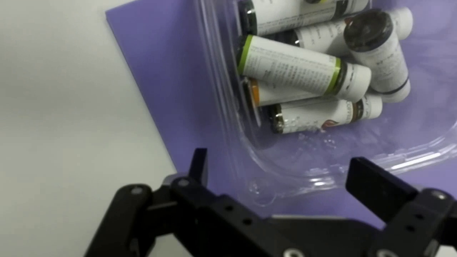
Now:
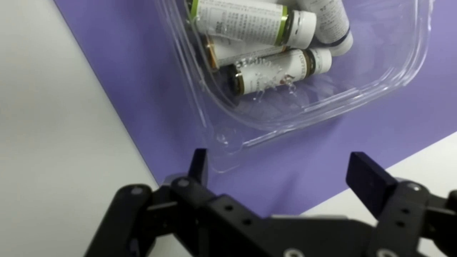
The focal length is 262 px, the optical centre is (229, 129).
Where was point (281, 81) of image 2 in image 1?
[323, 125]
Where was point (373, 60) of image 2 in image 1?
[429, 105]
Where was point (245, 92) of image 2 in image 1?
[284, 132]
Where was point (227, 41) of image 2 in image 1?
[273, 85]
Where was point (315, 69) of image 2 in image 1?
[362, 115]
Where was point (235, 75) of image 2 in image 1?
[275, 115]
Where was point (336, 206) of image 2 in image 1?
hidden
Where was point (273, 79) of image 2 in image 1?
[315, 122]
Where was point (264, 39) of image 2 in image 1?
[312, 90]
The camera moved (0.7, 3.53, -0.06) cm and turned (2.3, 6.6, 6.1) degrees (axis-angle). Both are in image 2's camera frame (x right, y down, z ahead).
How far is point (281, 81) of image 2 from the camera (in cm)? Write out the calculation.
Match in image 1: (323, 125)
Lens distortion: small
With the camera's turn undone = (323, 125) rotated by (-2.3, -6.6, -6.1) degrees = (290, 127)
Parallax in y = 127 - 81 = 46 px
Pixels from centre = 127 - 129 = -2 px
Depth = (focal length × move down - pixels from centre × move ahead) / parallax = (262 × 3.53 - (-2) × (-0.06)) / 46 = (924.86 - 0.12) / 46 = 924.74 / 46 = 20.1 cm
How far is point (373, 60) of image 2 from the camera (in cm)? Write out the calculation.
Match in image 1: (429, 105)
Lens distortion: small
With the camera's turn undone = (429, 105) rotated by (-2.3, -6.6, -6.1) degrees = (382, 99)
Parallax in y = 99 - 60 = 39 px
Pixels from centre = 99 - 129 = -30 px
Depth = (focal length × move down - pixels from centre × move ahead) / parallax = (262 × 3.53 - (-30) × (-0.06)) / 39 = (924.86 - 1.8) / 39 = 923.06 / 39 = 23.7 cm
